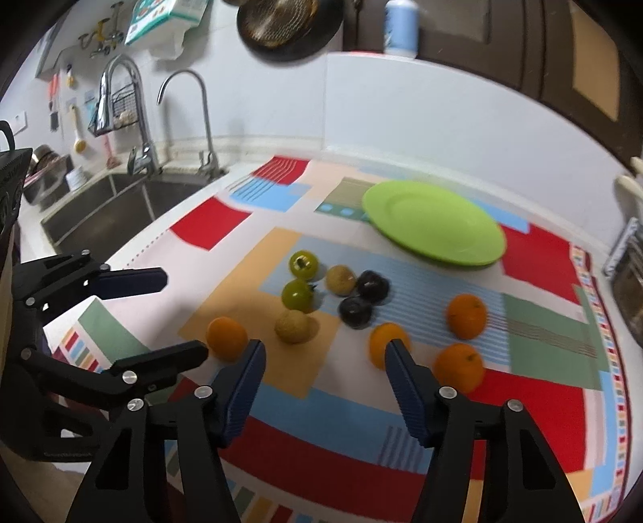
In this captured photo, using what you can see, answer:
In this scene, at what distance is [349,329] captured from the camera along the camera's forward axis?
0.20m

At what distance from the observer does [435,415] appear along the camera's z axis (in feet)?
0.22

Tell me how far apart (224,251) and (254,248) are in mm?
36

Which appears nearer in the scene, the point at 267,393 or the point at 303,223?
the point at 267,393

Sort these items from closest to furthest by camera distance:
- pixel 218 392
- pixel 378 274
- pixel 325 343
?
pixel 218 392
pixel 325 343
pixel 378 274

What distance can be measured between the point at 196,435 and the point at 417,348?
18.0cm

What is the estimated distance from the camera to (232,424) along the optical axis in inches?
2.59

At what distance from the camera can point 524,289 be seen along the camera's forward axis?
0.802 feet

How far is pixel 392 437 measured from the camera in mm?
139

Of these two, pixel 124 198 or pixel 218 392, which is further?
pixel 124 198

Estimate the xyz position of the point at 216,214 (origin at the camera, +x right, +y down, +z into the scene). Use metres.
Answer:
(-0.156, -0.089, 0.324)

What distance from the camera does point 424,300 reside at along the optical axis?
0.23 m

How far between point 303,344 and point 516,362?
20.3cm

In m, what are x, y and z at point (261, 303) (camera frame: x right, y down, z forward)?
(-0.058, 0.025, 0.220)

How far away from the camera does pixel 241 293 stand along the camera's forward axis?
0.746 ft

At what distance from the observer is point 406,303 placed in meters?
0.23

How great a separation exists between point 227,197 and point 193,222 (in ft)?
0.25
